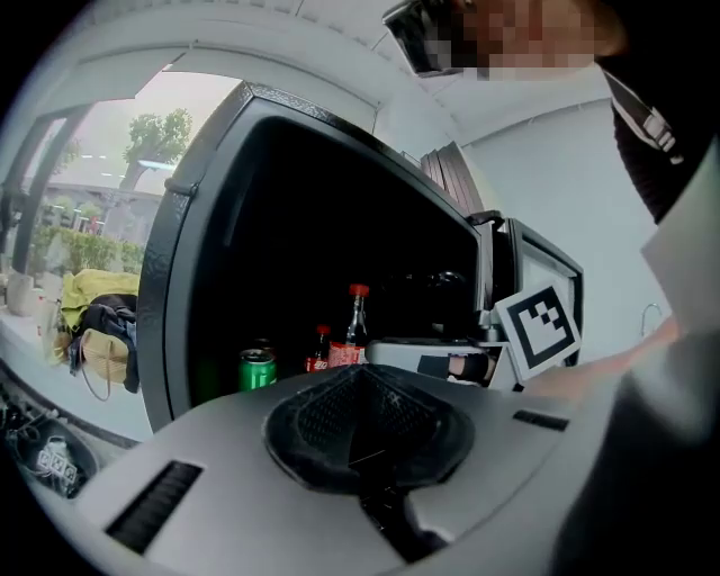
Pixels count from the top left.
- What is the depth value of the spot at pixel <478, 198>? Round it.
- Measured from the camera, the spot at pixel <478, 198> is 56 cm away.
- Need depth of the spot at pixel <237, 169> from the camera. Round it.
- The depth of the spot at pixel <237, 169> is 8 cm.
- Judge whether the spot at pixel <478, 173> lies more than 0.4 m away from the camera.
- Yes.
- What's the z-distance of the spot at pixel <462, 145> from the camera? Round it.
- The distance between the lens and the spot at pixel <462, 145> is 139 cm.
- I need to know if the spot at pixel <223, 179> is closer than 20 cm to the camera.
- Yes.
